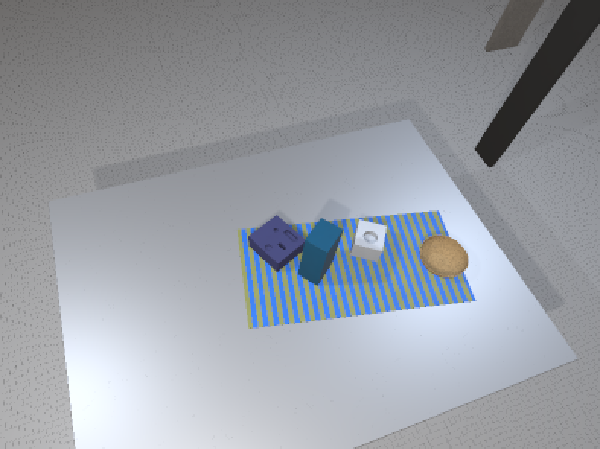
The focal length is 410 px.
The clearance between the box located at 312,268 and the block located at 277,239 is 0.027 meters.
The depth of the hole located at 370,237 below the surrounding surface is 0.019 meters.
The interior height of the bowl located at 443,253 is 0.042 meters.
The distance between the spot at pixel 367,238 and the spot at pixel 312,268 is 0.214 meters.
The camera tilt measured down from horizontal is 55 degrees.
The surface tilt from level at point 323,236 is 0 degrees.
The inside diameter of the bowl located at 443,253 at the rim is 0.136 meters.
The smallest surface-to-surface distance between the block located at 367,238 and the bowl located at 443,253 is 0.108 meters.
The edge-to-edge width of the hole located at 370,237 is 0.041 meters.
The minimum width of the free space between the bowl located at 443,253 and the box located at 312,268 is 0.252 meters.
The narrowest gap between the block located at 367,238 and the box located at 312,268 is 0.068 meters.
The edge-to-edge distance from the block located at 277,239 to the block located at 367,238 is 0.136 meters.
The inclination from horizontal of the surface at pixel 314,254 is 89 degrees.
